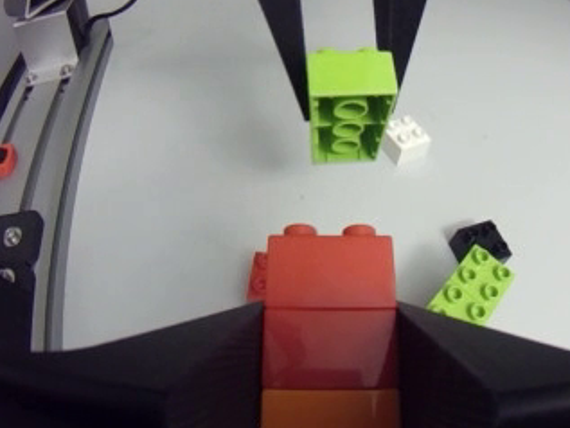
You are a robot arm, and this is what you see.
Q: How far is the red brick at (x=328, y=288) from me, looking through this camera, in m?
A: 0.101
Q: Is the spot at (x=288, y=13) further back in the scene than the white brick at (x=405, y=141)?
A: no
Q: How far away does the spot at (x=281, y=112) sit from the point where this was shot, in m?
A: 0.352
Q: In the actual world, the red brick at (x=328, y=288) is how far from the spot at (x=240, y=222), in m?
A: 0.188
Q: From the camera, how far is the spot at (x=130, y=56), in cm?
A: 40.5
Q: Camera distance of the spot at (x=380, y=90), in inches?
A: 5.3
